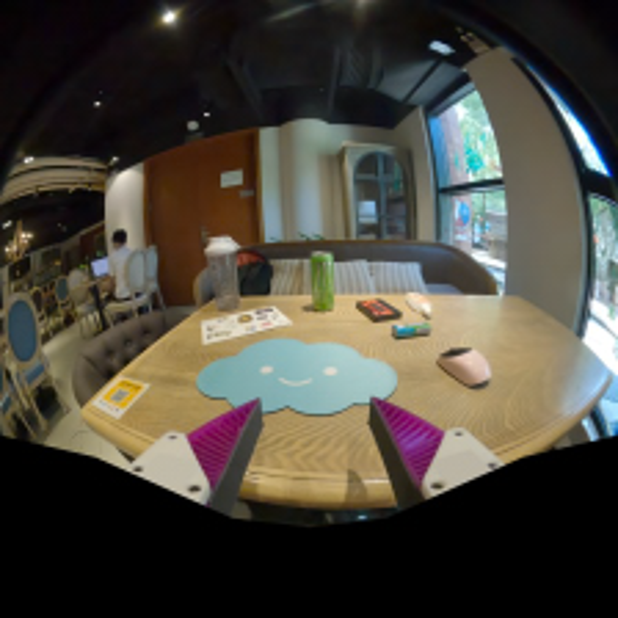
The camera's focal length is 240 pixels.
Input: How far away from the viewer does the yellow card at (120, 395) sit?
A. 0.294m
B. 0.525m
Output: A. 0.294m
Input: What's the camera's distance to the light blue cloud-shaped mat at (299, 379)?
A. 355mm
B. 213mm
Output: A. 355mm
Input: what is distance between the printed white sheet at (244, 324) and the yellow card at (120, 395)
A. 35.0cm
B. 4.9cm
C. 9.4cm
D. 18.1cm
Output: A. 35.0cm
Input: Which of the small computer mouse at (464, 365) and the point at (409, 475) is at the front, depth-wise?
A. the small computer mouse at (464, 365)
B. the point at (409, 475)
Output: B. the point at (409, 475)
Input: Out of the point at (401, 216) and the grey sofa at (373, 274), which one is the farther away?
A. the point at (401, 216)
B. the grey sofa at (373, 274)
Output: A. the point at (401, 216)
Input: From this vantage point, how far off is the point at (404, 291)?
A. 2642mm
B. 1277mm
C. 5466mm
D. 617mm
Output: B. 1277mm
